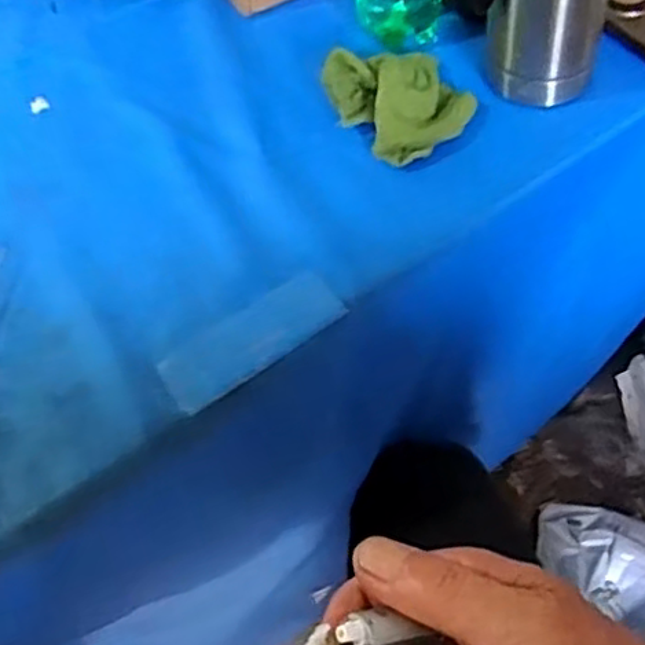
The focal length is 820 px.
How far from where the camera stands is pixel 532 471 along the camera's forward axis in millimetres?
1068

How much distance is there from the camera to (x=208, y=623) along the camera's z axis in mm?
679

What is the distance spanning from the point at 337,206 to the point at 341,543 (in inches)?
11.83

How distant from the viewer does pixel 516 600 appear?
0.250m

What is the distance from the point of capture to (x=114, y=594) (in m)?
0.551

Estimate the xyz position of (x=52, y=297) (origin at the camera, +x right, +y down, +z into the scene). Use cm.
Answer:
(-16.2, -1.3, 52.4)

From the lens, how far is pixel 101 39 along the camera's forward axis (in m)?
0.669

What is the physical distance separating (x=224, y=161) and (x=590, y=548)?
0.702 metres

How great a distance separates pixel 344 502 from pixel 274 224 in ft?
0.824

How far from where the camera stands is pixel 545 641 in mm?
239

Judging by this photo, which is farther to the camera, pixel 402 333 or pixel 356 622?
pixel 402 333

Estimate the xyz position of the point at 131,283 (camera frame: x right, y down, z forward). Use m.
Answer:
(-0.115, -0.022, 0.524)

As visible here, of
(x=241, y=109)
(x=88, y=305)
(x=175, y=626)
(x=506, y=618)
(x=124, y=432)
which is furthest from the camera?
(x=175, y=626)

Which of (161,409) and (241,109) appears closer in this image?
(161,409)

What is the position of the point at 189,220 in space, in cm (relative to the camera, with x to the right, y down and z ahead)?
(-8.3, -6.3, 54.6)

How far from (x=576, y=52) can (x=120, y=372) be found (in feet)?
1.212

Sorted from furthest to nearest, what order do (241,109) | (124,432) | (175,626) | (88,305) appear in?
(175,626)
(241,109)
(88,305)
(124,432)

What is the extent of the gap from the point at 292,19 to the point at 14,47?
0.695 ft

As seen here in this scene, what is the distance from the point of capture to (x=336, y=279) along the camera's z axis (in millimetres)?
513

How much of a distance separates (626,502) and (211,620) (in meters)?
0.598

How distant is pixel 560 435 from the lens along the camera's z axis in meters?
1.067

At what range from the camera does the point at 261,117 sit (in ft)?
1.951

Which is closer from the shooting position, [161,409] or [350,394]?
[161,409]
